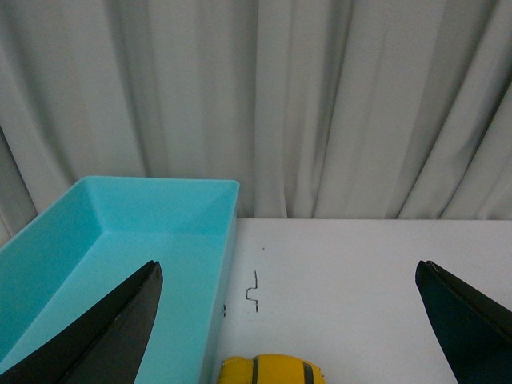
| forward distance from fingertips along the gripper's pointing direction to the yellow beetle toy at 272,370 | 10.3 cm |
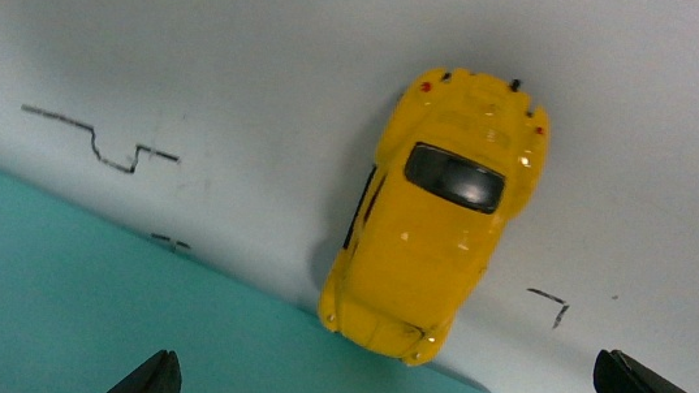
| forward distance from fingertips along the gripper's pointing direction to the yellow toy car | 4.8 cm |
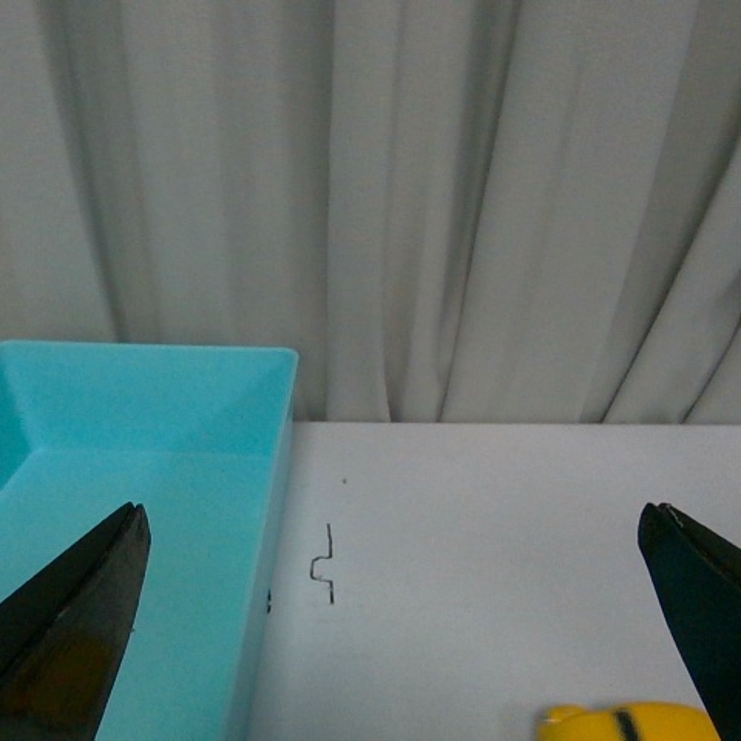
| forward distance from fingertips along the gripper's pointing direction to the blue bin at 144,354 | 35.0 cm |
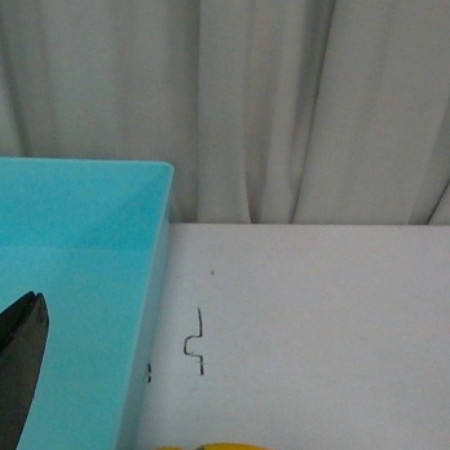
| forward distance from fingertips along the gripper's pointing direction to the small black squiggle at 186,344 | 23.1 cm |
